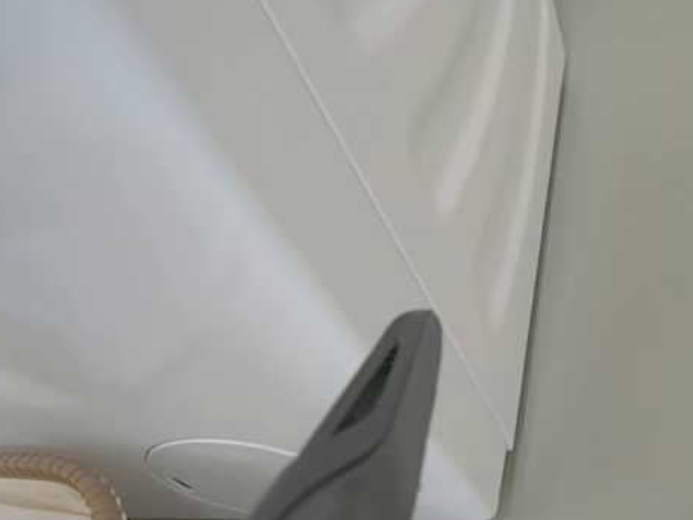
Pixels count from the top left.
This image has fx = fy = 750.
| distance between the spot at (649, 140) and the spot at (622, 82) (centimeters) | 8.6 |
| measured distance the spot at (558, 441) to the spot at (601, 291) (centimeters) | 12.2 |
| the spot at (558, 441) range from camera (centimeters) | 45.3 |
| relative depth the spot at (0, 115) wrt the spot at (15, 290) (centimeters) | -7.4 |
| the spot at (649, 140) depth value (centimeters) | 59.5 |
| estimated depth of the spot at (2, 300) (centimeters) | 31.1 |
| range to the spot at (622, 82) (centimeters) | 65.4 |
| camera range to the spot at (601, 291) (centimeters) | 51.5 |
